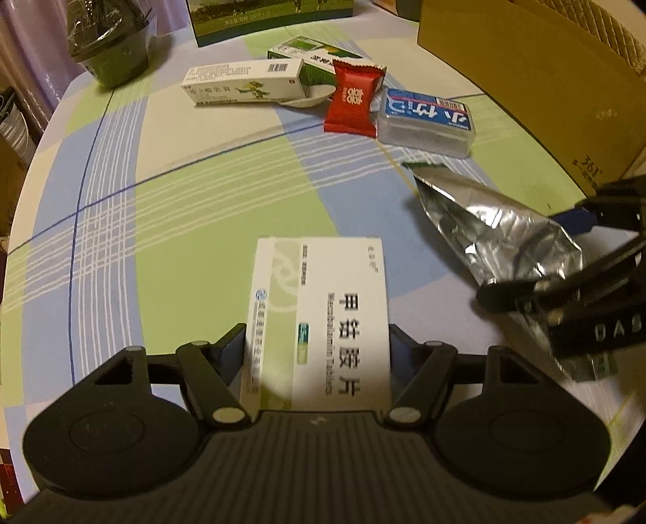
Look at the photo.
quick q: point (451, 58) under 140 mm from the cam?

Nope.

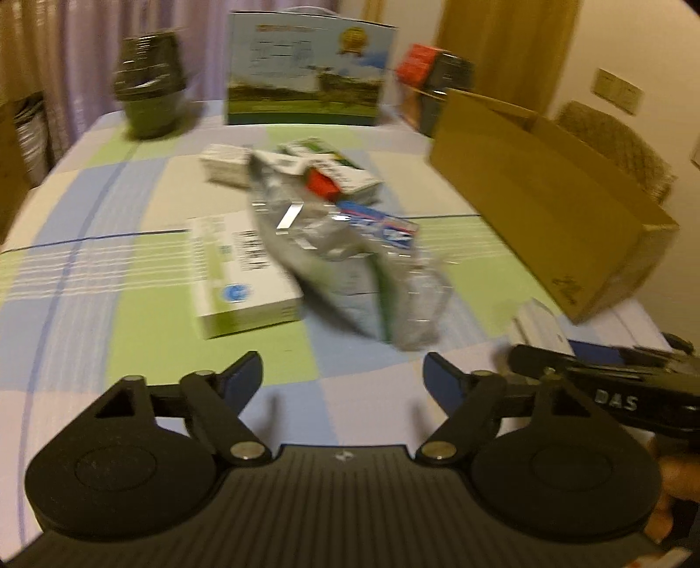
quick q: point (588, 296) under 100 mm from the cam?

Nope.

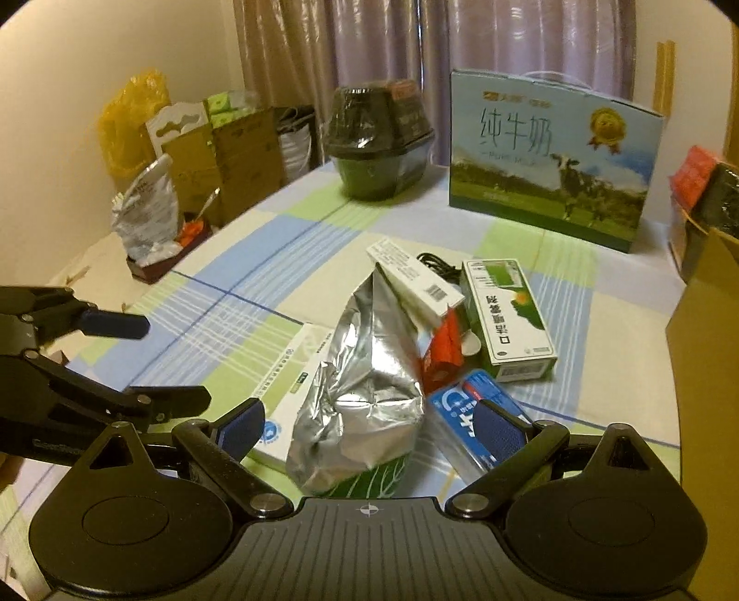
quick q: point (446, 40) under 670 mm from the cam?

Nope.

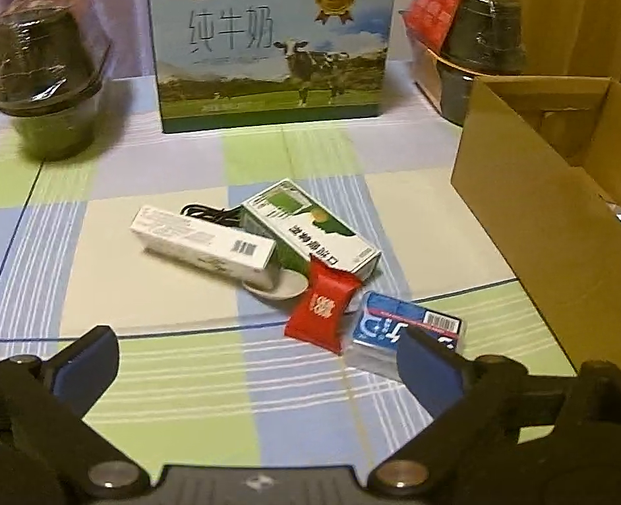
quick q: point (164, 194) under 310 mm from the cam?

Nope.

